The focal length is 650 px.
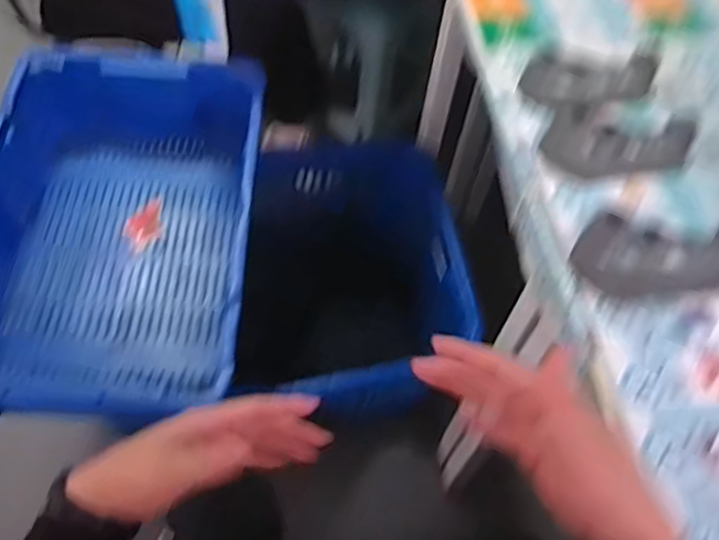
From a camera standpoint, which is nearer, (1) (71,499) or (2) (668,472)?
(1) (71,499)

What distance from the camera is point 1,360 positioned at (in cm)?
99.2

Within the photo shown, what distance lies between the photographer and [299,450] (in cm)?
52.7

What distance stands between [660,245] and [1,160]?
0.98m

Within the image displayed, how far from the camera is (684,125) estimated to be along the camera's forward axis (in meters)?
0.87

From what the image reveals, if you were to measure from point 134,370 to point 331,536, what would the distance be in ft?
1.79

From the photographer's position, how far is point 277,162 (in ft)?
4.72

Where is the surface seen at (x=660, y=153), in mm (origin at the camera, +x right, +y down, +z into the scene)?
(381, -148, 838)

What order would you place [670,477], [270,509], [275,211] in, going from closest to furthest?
[670,477] < [270,509] < [275,211]

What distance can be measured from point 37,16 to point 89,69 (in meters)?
0.40

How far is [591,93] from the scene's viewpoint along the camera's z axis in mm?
895

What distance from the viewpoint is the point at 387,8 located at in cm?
157.1

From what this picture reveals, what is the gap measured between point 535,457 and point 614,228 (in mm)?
389

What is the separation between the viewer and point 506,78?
0.89 metres

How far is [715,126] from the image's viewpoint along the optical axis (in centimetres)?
87.3

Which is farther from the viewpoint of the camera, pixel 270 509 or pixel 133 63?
pixel 133 63

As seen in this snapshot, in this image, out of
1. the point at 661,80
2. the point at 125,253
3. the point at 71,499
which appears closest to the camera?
the point at 71,499

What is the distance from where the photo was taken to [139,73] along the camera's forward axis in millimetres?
1187

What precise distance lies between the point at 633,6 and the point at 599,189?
1.326 feet

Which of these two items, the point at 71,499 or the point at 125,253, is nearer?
the point at 71,499

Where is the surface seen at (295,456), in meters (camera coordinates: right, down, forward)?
(-0.053, 0.154, 0.527)

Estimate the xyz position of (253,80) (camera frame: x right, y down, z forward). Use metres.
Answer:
(-0.191, -0.339, 1.162)

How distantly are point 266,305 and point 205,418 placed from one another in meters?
0.88
